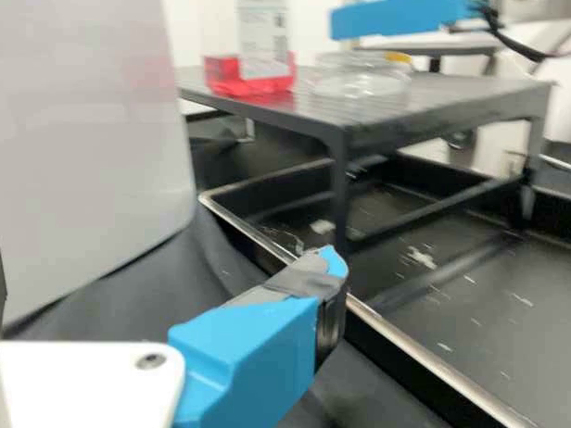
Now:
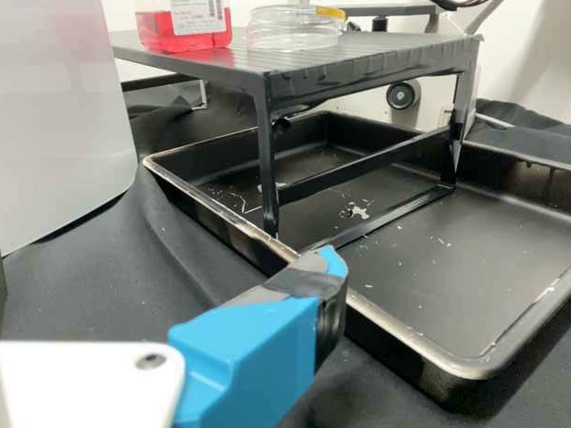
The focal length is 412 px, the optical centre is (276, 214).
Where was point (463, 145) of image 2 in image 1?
[534, 192]
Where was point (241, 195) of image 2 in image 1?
[295, 235]
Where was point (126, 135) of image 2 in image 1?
[186, 173]
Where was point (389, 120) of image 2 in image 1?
[447, 160]
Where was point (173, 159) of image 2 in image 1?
[232, 197]
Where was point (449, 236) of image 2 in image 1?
[523, 290]
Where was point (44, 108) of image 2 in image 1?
[115, 149]
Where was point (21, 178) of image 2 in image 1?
[89, 215]
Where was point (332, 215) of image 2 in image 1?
[393, 261]
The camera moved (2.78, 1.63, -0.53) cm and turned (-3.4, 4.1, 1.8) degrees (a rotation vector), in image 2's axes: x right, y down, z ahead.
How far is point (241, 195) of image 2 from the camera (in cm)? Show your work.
Match in image 1: (295, 235)
Lens distortion: small
Corrected for the turn = (295, 235) rotated by (3.4, -4.1, -1.8) degrees = (266, 210)
Parallax in x = 266 - 241 = 25 px
Pixels from centre = 266 - 276 = -10 px
Depth = (focal length * move right - pixels from centre * move ahead) / parallax = (412 * 2.78 - (-10) * (-0.53)) / 25 = (1145.36 - 5.3) / 25 = 1140.06 / 25 = 45.6 cm
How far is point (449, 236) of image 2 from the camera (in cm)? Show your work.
Match in image 1: (523, 290)
Lens distortion: small
Corrected for the turn = (523, 290) rotated by (3.4, -4.1, -1.8) degrees = (484, 256)
Parallax in x = 484 - 449 = 35 px
Pixels from centre = 484 - 276 = 208 px
Depth = (focal length * move right - pixels from centre * move ahead) / parallax = (412 * 2.78 - 208 * (-0.53)) / 35 = (1145.36 - (-110.24)) / 35 = 1255.6 / 35 = 35.9 cm
